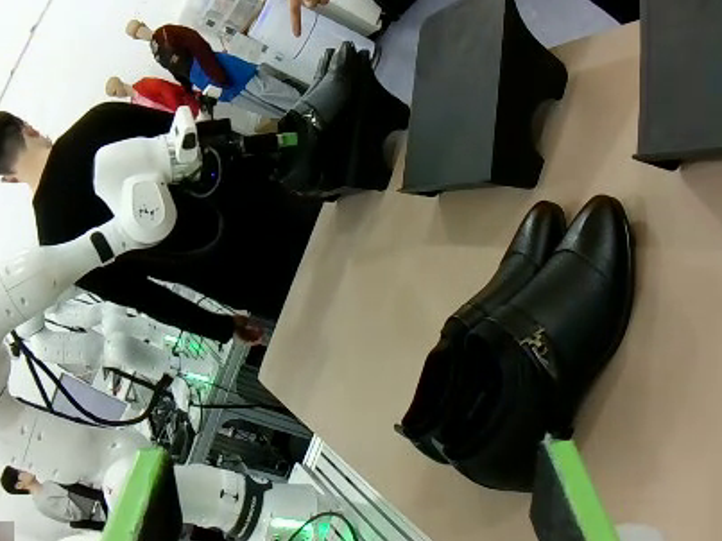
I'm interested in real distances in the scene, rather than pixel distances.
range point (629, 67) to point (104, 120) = 112 cm.
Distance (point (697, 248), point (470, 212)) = 37 cm.
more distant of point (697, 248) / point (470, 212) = Point (470, 212).
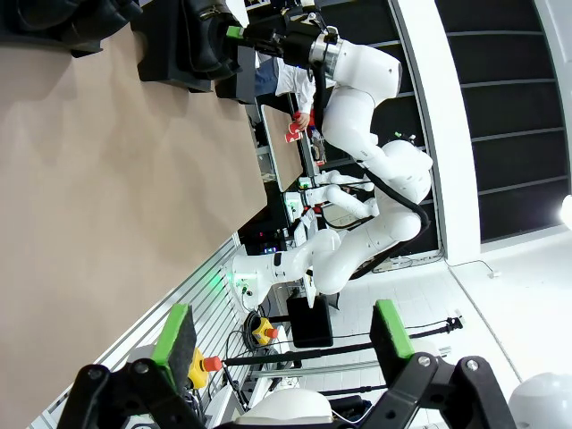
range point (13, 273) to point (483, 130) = 461 cm.
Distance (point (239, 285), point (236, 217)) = 30 cm.
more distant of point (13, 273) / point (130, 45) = Point (130, 45).
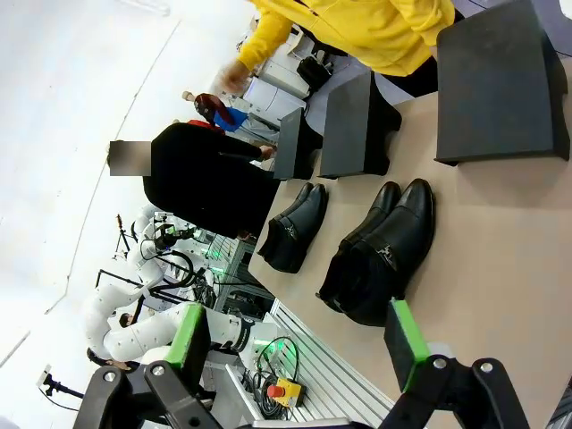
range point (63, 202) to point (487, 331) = 603 cm.
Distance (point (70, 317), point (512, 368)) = 558 cm.
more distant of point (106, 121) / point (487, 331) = Point (106, 121).
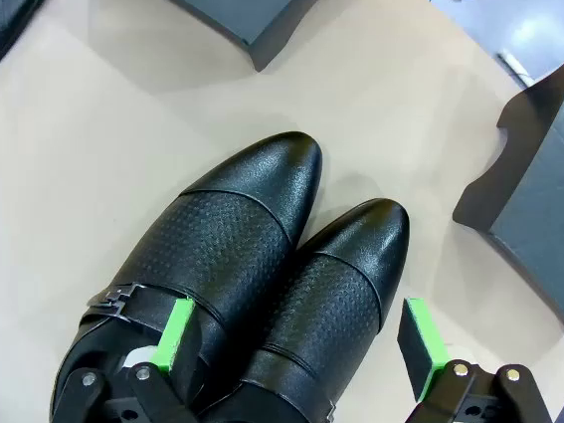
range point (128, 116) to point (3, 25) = 17 cm.
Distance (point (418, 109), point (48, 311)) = 35 cm.
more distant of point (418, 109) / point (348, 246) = Point (418, 109).
